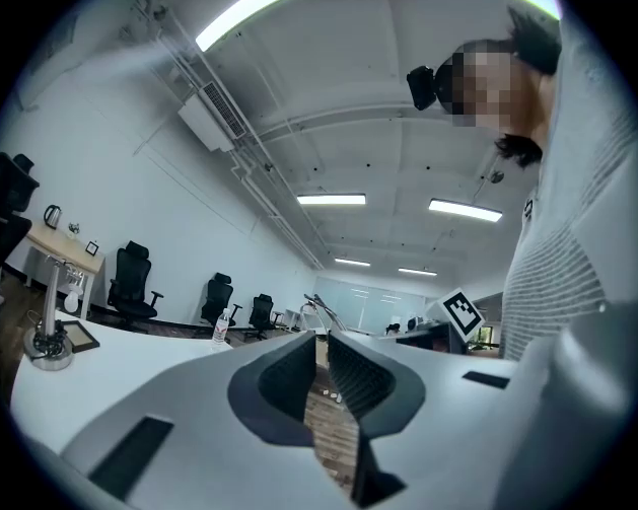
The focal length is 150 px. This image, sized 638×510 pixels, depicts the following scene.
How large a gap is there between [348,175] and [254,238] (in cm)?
244.2

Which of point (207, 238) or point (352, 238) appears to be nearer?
point (207, 238)

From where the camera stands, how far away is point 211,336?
85.05 inches

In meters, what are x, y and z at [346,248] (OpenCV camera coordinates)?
(1.036, -0.230, 5.732)

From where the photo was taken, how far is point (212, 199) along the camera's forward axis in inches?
89.39

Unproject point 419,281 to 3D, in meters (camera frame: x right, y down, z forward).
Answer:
(3.560, 0.941, 4.836)

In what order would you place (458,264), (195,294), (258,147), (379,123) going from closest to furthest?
(379,123) → (195,294) → (258,147) → (458,264)

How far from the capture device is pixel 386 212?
3450 millimetres

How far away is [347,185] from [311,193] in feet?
3.10

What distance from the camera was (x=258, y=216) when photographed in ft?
11.05

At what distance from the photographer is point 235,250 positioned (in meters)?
2.90

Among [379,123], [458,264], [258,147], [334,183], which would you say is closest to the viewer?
[379,123]

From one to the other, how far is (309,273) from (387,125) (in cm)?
552.9

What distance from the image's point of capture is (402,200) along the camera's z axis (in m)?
2.93

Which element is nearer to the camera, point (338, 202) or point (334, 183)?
point (338, 202)

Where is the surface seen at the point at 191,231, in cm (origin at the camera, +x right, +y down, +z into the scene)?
(-203.2, -37.0, 200.7)

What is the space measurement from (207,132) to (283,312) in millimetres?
4906

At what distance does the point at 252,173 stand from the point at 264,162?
31.2 cm

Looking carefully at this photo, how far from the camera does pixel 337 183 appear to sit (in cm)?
304.1

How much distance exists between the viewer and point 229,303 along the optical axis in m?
2.85

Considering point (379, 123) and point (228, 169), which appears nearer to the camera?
point (379, 123)

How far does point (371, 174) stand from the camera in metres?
2.60

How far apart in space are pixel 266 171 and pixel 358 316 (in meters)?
4.99
